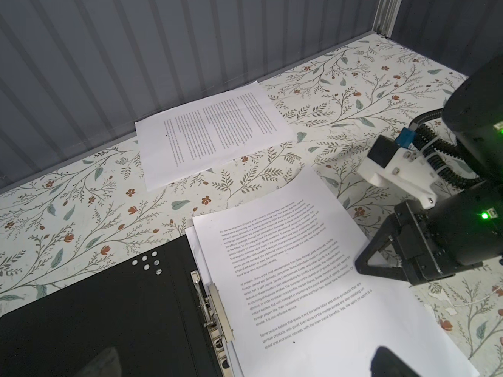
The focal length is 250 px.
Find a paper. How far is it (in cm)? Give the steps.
Location: (192, 137)
Endpoints: (140, 156), (275, 108)
Size in pixels = √((275 - 140)² + (156 - 108)²) = 143 px
True size ≈ 29.3 cm
Depth = focal length × true size / size in pixels = 250 × 29.3 / 143 = 51.2 cm
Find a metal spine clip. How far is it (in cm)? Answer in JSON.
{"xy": [217, 327], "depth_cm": 30.7}
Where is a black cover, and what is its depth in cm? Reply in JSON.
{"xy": [129, 308], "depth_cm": 33.9}
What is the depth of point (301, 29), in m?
0.619
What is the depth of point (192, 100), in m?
0.606
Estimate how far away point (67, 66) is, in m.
0.452
